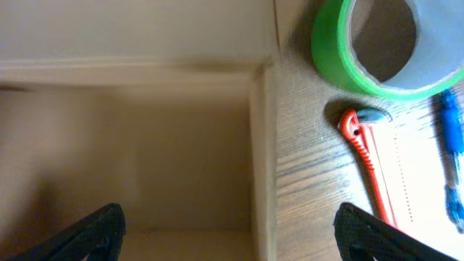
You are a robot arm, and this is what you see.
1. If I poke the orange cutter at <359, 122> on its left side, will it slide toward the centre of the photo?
No.
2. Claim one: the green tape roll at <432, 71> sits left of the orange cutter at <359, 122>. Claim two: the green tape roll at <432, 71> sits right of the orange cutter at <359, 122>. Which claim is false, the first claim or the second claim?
The first claim.
